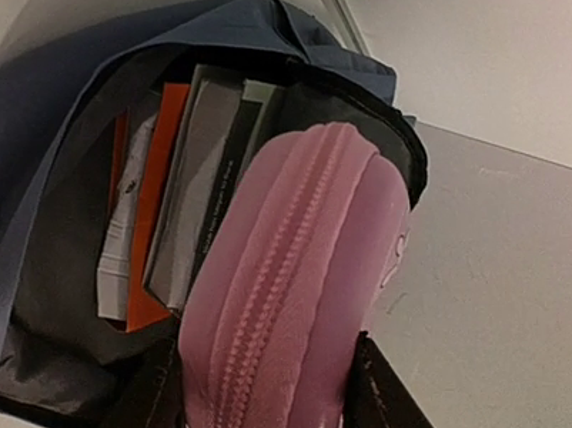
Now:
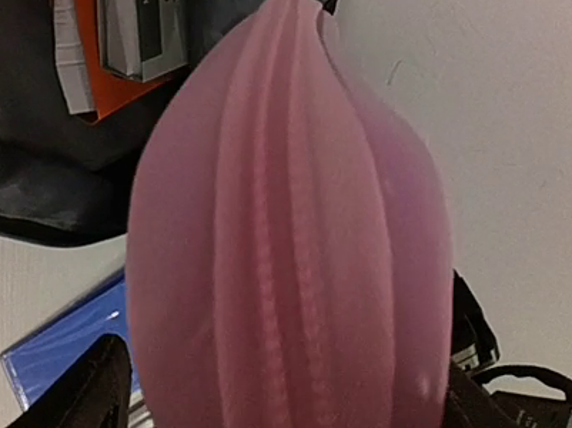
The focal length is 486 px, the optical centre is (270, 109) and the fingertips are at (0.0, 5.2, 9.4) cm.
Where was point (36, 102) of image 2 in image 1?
[68, 296]
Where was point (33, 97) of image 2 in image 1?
[66, 291]
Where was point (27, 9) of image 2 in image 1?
[84, 213]
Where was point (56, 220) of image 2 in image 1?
[60, 407]
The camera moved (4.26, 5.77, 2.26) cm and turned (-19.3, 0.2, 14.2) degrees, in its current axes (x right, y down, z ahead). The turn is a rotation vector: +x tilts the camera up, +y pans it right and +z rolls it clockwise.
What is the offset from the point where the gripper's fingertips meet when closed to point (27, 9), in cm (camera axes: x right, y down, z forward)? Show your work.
Match in image 1: (84, 213)
Lens distortion: too large to triangulate
Estimated depth ≈ 27.3 cm
Right of the camera ≈ -15.1 cm
Down from the camera ≈ -6.2 cm
Offset = (right, down, depth) - fingertips = (-15.1, -6.2, 27.3) - (0.0, 5.2, 9.4) = (-15.1, -11.4, 17.9) cm
Would the fingertips close on that exact spot? no
